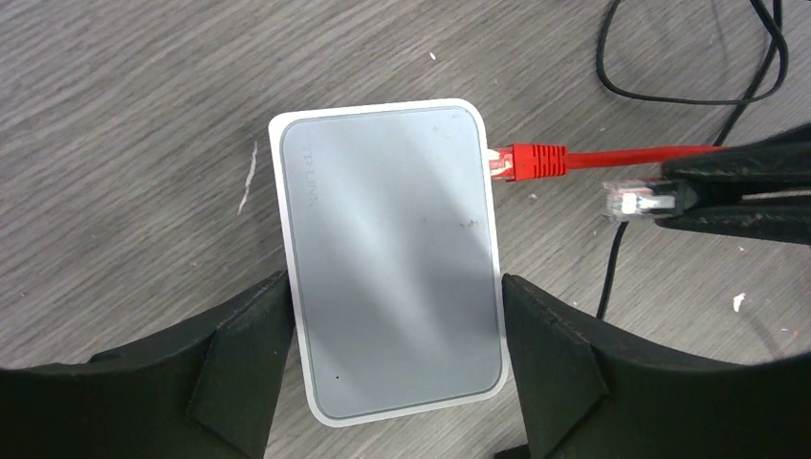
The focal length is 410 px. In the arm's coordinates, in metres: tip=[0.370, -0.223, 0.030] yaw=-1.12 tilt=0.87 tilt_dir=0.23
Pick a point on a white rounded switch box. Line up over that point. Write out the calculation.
White rounded switch box: pixel (387, 268)
Spot straight below the gripper: (398, 281)
Error right in the picture ≈ -0.007 m
Error up in the picture ≈ 0.007 m
Picture right, in the arm's axes = (cos(yaw), sin(yaw)) = (cos(-1.12), sin(-1.12)) = (0.436, -0.900)
Picture up, in the arm's axes = (-sin(yaw), cos(yaw)) = (0.900, 0.436)
Move = error right × picture right + error up × picture up = -0.007 × (0.436, -0.900) + 0.007 × (0.900, 0.436) = (0.003, 0.009) m
Target = tip + move = (0.370, -0.223) + (0.003, 0.009) = (0.373, -0.214) m
Distance to move = √(0.003² + 0.009²) = 0.009 m
Lined up already (within 0.02 m)? 0.009 < 0.02, so yes
